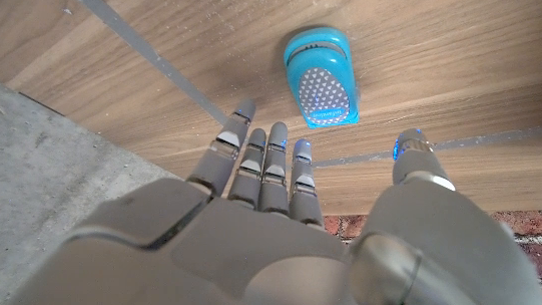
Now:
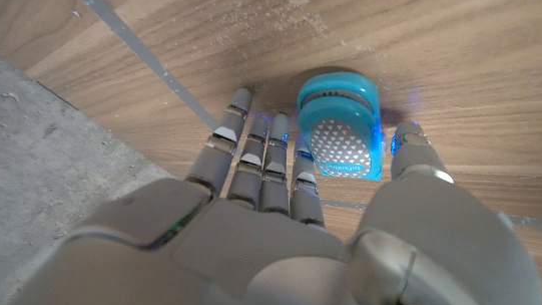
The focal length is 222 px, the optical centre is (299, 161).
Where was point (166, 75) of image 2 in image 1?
[159, 60]
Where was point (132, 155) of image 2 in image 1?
[124, 155]
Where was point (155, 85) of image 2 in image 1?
[148, 73]
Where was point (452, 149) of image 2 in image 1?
[412, 85]
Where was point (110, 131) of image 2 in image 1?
[100, 134]
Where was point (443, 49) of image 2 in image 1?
out of view
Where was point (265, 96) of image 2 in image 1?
[253, 65]
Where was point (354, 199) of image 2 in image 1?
[340, 154]
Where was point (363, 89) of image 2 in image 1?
[336, 39]
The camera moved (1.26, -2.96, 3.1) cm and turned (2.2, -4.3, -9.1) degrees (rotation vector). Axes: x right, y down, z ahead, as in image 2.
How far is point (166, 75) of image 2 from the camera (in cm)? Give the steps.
In image 1: (159, 60)
Lens distortion: small, but non-square pixels can throw off triangulation
Estimated depth ≈ 18.9 cm
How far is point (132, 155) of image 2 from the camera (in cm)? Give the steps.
In image 1: (124, 155)
Lens distortion: small
With the camera's turn undone = (124, 155) rotated by (-2.2, 4.3, 9.1) degrees = (152, 139)
Shift in x = 152 - 132 = 20 px
Pixels from centre = 152 - 299 = -147 px
Depth = (focal length × move right - pixels from centre × move ahead) / shift = (222 × 1.26 - (-147) × 3.1) / 20 = (279.72 - (-455.7)) / 20 = 735.42 / 20 = 36.8 cm
